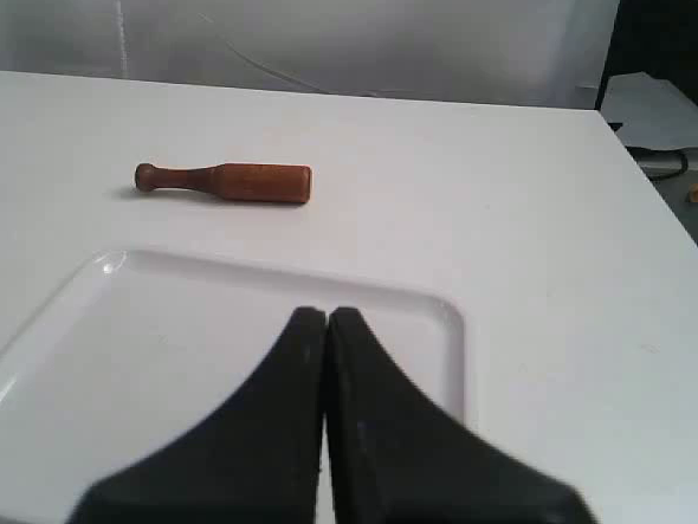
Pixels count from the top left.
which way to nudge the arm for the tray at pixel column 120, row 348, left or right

Left

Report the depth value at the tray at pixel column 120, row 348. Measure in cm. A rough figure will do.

Roughly 35 centimetres

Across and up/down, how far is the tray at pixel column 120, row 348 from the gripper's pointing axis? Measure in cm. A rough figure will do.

Left: 12 centimetres and down: 12 centimetres

